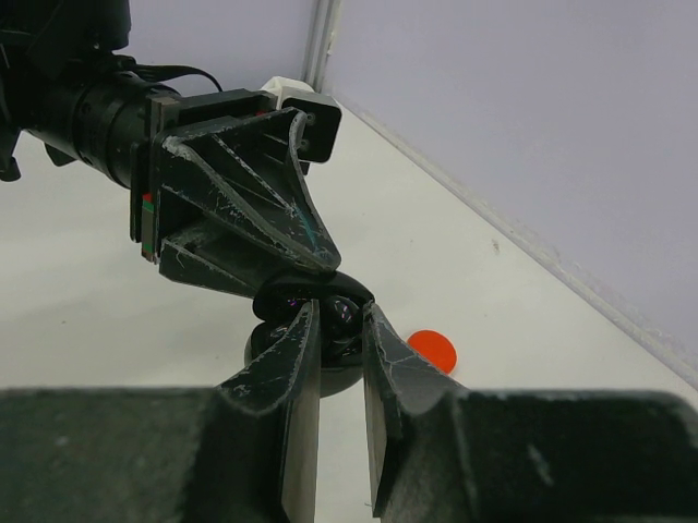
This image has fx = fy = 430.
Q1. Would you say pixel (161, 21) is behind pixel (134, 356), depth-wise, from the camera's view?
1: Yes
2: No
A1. 1

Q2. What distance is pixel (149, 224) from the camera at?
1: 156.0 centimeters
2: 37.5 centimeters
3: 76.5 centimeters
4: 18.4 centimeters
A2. 4

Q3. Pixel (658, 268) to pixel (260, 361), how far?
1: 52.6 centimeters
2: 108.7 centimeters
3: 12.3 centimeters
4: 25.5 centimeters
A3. 1

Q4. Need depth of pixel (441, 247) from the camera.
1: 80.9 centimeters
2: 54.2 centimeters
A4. 2

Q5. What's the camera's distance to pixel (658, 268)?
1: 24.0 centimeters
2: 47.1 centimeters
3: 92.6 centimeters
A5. 2

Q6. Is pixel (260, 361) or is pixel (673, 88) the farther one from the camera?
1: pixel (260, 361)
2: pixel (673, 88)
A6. 2

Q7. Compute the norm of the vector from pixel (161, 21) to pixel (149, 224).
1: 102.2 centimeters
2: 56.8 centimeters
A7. 2

